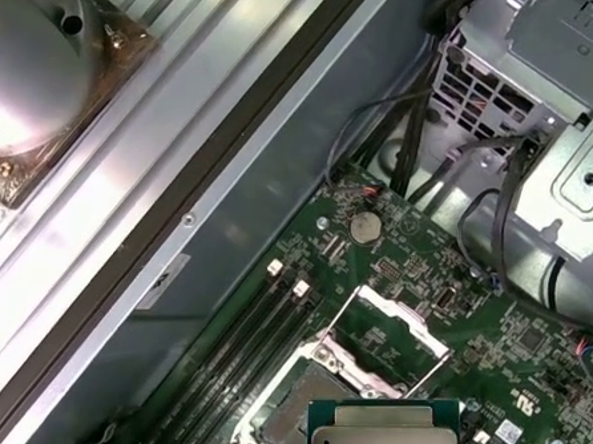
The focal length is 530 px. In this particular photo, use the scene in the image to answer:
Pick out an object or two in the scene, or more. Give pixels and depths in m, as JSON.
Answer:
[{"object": "motherboard", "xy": [545, 378], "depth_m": 0.301}, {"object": "coin cell battery", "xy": [368, 225], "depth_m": 0.326}, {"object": "cpu cover", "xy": [388, 321], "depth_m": 0.320}]

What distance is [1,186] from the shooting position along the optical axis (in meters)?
0.389

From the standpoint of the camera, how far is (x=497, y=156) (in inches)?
13.15

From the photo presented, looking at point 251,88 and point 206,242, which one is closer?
point 251,88

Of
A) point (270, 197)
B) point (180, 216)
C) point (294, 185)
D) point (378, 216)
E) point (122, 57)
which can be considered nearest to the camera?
point (180, 216)

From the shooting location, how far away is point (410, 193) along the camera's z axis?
1.144 ft

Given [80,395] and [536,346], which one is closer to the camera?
[80,395]

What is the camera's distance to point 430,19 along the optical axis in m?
0.287

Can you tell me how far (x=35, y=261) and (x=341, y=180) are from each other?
8.79 inches

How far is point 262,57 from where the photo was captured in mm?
382

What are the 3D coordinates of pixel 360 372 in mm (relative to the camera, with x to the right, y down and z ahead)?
(39, 90, 307)

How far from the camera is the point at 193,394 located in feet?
1.064

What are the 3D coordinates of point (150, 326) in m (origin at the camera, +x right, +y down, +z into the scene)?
(-0.069, 0.050, 0.255)

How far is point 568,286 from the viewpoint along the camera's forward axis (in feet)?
1.050

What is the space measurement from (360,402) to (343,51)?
0.124 meters

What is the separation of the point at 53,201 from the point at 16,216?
0.095ft

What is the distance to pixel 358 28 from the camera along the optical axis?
0.643 ft

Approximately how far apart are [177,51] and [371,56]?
0.632ft
